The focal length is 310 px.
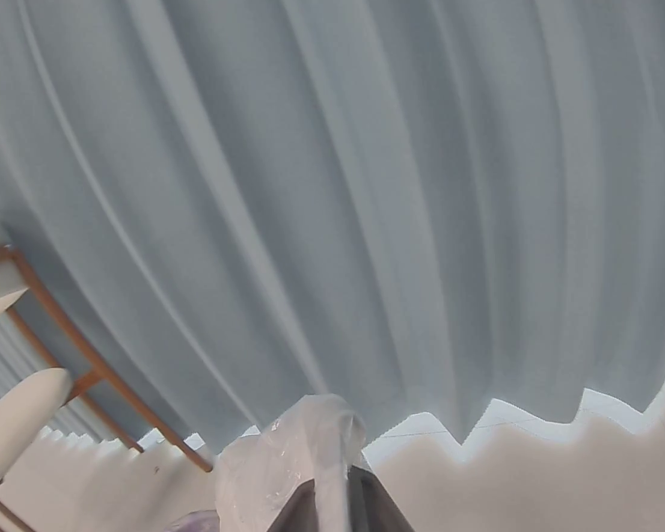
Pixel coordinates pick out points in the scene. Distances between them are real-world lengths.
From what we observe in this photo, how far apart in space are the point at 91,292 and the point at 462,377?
702 millimetres

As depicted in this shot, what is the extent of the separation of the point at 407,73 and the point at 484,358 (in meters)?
0.453

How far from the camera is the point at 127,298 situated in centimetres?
56.1

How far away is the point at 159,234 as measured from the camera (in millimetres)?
463

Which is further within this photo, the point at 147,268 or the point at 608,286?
the point at 147,268

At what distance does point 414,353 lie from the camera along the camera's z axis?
53.4cm

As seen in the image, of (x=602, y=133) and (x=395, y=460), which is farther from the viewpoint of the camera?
(x=395, y=460)

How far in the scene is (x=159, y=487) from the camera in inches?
26.50

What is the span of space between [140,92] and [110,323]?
0.432 meters

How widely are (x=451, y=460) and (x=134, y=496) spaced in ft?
2.914

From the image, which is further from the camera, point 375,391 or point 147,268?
point 375,391

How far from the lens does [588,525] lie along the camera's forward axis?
295mm

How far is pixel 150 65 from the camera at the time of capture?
0.393m

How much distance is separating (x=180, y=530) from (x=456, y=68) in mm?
692

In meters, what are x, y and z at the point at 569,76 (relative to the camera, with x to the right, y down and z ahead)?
(0.237, -0.206, 0.251)

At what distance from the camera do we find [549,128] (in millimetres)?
298

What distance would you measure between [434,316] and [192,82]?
41.9cm

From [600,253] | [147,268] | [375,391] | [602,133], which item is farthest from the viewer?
[375,391]

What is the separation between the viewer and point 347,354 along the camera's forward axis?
50.9cm

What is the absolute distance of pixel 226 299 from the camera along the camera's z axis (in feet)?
1.758

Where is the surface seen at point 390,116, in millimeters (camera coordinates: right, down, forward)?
(57, -152, 304)

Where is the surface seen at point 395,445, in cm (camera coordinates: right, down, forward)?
(14.2, 39.2, 60.5)

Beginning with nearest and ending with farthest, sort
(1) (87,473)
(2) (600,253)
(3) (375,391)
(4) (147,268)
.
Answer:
(2) (600,253)
(4) (147,268)
(3) (375,391)
(1) (87,473)
